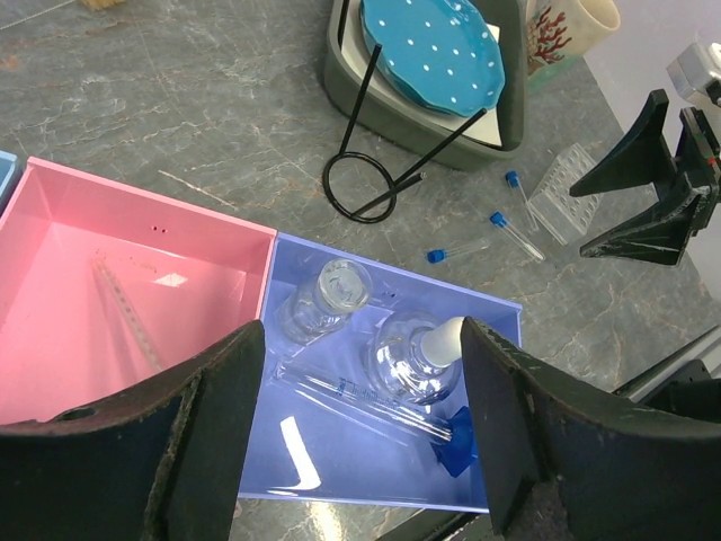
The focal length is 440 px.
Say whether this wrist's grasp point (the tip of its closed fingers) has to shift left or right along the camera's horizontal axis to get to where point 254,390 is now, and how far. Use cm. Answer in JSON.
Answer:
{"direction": "left", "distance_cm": 3.3}

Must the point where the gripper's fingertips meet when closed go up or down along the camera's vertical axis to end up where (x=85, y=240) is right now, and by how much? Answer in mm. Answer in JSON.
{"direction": "up", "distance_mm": 42}

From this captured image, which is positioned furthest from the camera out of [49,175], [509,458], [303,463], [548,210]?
[548,210]

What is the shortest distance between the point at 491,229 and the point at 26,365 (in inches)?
17.76

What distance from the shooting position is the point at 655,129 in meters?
0.396

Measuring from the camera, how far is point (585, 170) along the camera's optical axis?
0.605 meters

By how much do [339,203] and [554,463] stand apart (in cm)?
37.3

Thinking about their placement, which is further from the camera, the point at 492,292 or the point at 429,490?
the point at 492,292

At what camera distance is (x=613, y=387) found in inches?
20.54

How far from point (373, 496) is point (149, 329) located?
0.212 meters

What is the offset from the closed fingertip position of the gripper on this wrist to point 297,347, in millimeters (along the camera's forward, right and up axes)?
(213, -55, -43)

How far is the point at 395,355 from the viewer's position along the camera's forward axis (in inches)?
13.48

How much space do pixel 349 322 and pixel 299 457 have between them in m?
0.117

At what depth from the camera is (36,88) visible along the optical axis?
0.341 meters

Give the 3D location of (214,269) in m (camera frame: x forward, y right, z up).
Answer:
(0.352, -0.121, 0.002)

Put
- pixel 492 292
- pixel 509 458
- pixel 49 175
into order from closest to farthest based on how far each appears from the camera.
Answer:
pixel 509 458
pixel 49 175
pixel 492 292

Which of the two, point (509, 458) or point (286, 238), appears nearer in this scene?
point (509, 458)

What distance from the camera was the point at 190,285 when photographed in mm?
339

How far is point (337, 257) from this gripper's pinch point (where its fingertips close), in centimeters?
18.0

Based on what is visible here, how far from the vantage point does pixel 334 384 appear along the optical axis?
361 mm

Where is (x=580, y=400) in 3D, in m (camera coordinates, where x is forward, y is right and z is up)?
(0.079, 0.039, -0.023)

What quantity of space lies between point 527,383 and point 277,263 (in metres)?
0.274

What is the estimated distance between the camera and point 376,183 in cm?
46.5

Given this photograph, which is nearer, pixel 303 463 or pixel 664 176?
pixel 303 463

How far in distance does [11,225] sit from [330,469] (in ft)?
0.869

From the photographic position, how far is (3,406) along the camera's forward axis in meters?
0.264

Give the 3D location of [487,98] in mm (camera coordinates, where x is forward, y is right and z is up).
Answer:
(516, 141, 204)
